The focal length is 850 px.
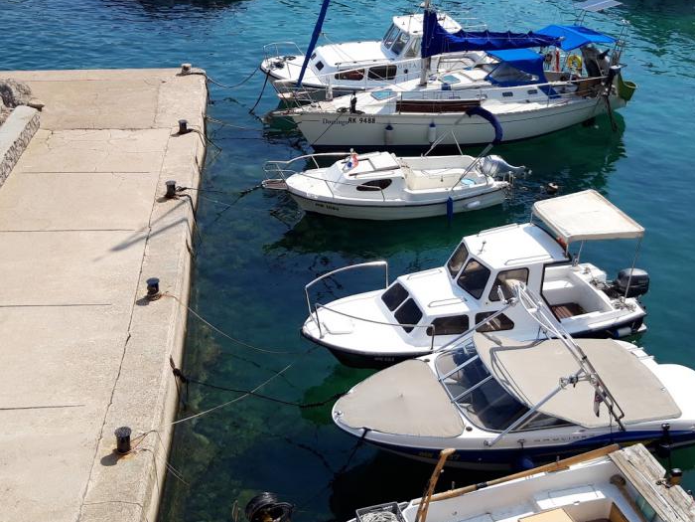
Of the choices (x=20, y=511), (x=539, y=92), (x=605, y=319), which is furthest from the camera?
(x=539, y=92)

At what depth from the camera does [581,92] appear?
28.0 m

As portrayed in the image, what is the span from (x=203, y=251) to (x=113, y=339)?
598cm

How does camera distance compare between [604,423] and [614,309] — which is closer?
[604,423]

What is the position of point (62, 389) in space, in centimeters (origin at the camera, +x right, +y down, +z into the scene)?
(-479, 214, 1457)

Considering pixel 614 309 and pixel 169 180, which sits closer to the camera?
pixel 614 309

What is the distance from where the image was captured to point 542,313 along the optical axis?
1641cm

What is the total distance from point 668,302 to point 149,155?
45.7 feet

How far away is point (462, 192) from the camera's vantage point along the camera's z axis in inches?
901

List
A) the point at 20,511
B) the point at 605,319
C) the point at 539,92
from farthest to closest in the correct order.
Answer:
the point at 539,92 → the point at 605,319 → the point at 20,511

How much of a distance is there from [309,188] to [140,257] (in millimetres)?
5547

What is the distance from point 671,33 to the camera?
40071mm

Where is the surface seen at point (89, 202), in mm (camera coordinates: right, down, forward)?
(-6182, -1423, 20543)

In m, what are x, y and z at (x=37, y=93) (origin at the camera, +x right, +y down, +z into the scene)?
(-9.81, -5.30, 26.92)

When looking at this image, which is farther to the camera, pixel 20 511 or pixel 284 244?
pixel 284 244

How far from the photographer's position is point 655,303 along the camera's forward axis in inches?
794

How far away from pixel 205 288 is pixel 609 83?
16034 millimetres

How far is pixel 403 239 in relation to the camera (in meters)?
22.7

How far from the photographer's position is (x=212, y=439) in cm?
1568

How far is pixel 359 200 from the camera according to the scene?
73.0 ft

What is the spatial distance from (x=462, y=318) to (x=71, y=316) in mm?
7559

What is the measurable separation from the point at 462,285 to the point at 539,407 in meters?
4.14

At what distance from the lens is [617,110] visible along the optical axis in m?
30.8
